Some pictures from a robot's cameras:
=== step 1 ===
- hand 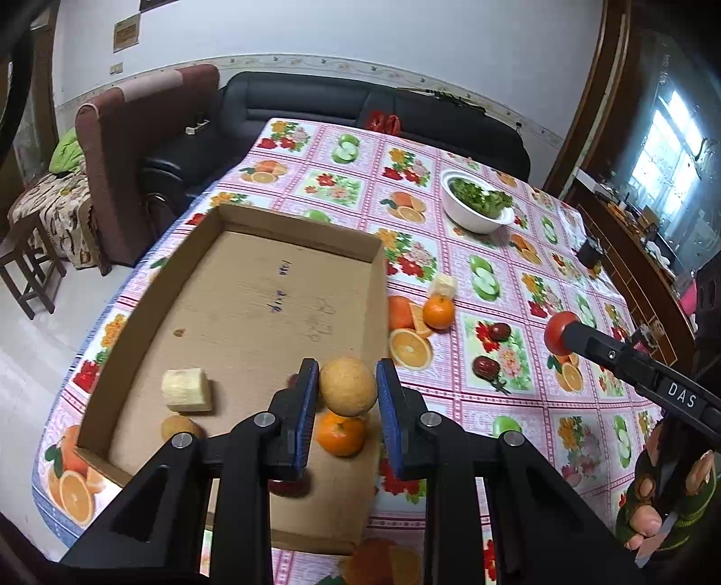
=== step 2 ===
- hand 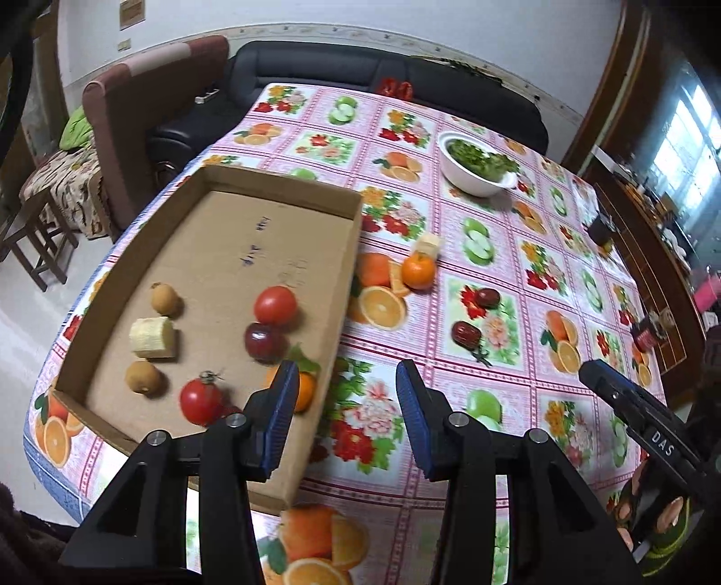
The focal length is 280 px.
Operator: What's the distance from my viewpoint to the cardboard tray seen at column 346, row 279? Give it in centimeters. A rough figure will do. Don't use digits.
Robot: Twenty-three centimetres.
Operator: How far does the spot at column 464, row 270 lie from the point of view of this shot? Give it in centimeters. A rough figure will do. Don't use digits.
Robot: Thirty-one centimetres.
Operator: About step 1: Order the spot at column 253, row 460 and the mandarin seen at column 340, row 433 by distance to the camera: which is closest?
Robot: The spot at column 253, row 460.
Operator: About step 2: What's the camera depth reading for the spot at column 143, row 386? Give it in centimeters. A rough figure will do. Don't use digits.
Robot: Sixteen centimetres.
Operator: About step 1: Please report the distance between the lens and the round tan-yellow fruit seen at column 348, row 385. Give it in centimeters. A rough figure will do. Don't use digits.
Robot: Eleven centimetres.
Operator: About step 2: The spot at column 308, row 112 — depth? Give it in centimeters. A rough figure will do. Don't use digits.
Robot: Forty-four centimetres.
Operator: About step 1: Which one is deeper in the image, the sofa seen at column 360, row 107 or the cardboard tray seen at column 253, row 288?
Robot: The sofa.
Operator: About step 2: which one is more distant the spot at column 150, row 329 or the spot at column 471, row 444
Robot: The spot at column 150, row 329.
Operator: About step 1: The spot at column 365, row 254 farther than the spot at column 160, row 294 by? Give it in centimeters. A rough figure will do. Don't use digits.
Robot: Eleven centimetres.
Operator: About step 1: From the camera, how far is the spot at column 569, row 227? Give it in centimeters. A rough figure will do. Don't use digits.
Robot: Fifty-five centimetres.
